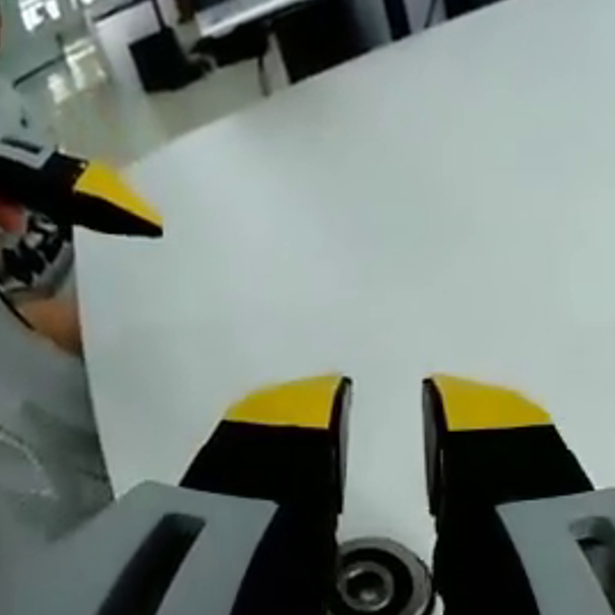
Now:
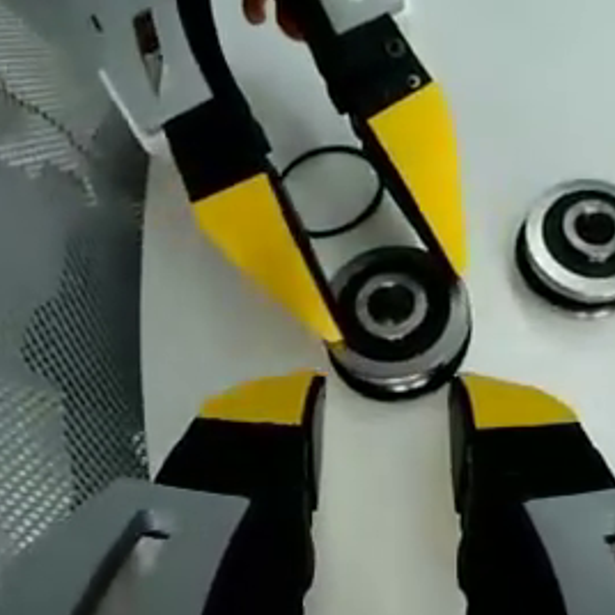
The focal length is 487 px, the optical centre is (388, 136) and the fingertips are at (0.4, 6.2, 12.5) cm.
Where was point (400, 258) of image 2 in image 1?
[360, 547]
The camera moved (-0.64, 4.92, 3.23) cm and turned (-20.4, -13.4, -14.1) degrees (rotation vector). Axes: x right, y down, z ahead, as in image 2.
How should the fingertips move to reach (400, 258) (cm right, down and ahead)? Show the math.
Same point in image 1: (360, 547)
Lens distortion: too large to triangulate
Depth by eye ≈ 13.6 cm
Right of the camera = (x - centre x) · depth / focal length = (400 - 388) · 13.6 / 487 = 0.3 cm
Down from the camera = (y - centre y) · depth / focal length = (258 - 136) · 13.6 / 487 = 3.4 cm
From the fingertips = (right, down, depth) - fingertips = (0.3, 3.4, 13.6) - (0.4, 6.2, 12.5) = (-0.1, -2.8, 1.1) cm
Is that point where the fingertips would close? no
